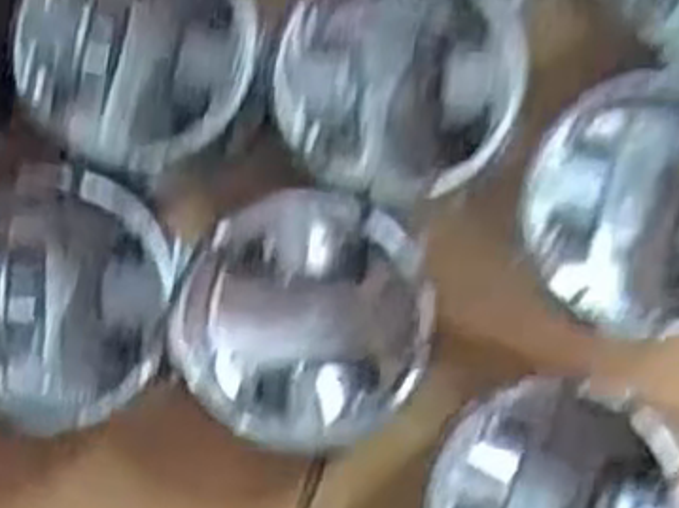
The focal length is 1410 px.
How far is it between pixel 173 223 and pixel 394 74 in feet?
0.43

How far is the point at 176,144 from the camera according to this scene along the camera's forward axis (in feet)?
1.92

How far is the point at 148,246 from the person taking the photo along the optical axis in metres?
0.58

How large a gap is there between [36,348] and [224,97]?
141mm

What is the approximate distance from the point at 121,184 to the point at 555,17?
0.22 metres

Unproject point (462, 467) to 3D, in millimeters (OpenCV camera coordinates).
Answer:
(48, 84, 552)

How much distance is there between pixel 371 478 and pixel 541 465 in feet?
0.26

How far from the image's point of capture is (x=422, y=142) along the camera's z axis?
61.9 cm

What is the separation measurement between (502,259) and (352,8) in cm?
13.3

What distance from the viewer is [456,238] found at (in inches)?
25.39

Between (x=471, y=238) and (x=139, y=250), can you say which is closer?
(x=139, y=250)

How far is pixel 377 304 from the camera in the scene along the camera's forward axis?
2.012ft

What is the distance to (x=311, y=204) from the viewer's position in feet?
1.85

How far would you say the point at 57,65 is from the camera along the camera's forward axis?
592mm

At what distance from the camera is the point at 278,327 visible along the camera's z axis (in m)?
0.61

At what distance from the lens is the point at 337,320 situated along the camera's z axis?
2.016 ft

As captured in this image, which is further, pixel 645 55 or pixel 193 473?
pixel 193 473

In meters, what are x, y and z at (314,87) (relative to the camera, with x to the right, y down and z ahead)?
(-0.010, -0.069, 0.587)

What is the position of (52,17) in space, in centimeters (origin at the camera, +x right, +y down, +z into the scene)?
(-12.0, -9.8, 58.9)

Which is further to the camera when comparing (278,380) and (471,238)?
(471,238)

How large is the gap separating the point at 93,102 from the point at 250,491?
18.6 centimetres
